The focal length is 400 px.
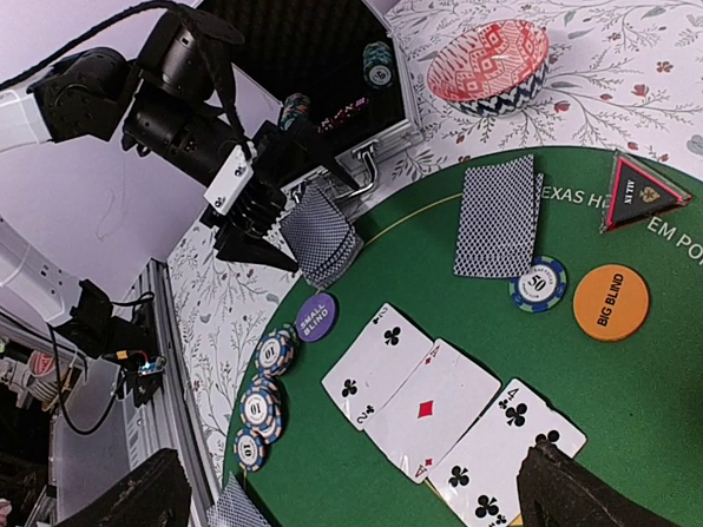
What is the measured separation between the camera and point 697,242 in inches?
7.28

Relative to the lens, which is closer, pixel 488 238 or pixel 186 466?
pixel 488 238

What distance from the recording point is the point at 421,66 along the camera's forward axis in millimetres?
459

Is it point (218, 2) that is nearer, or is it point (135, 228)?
point (218, 2)

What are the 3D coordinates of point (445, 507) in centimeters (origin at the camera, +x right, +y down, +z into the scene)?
(5.8, 15.1, 21.3)

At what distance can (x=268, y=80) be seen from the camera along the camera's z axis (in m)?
0.548

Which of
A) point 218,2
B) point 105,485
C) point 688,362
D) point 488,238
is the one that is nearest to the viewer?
point 688,362

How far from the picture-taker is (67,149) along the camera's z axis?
547 mm

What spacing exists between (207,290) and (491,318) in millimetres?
390

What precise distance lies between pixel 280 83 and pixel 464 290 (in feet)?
1.440

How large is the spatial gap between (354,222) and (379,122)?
0.399 ft

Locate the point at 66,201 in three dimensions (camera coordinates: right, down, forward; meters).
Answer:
(-0.507, -0.113, 0.588)

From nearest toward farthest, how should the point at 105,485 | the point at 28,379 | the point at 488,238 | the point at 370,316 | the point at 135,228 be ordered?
the point at 488,238, the point at 370,316, the point at 105,485, the point at 135,228, the point at 28,379

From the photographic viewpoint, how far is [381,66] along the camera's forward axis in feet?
1.468

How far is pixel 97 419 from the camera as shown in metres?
0.577

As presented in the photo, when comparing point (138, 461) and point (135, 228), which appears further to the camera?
point (135, 228)

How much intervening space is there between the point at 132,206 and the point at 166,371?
33.6cm

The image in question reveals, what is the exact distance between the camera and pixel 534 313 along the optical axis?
0.239 m

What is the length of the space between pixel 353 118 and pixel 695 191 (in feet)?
1.220

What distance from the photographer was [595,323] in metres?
0.209

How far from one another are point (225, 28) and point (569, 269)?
306 millimetres

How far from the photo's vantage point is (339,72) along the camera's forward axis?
1.697ft

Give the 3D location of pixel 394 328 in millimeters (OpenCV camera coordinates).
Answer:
(32, 49, 299)
